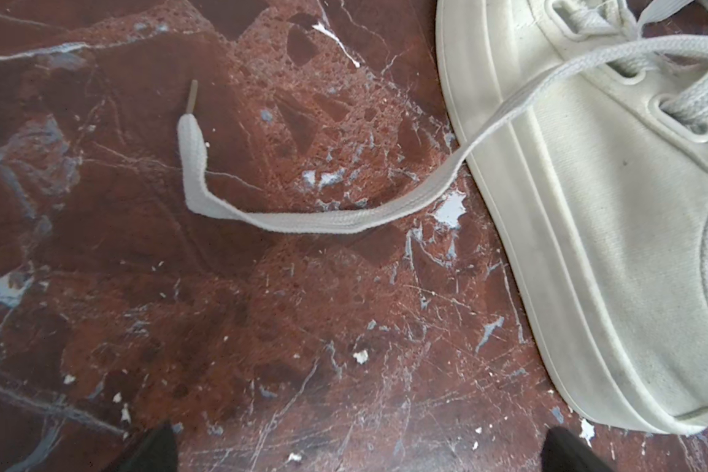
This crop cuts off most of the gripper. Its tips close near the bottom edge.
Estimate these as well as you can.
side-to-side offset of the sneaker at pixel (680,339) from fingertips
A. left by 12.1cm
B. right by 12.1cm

B

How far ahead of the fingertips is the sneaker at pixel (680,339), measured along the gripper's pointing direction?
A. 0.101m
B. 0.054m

B

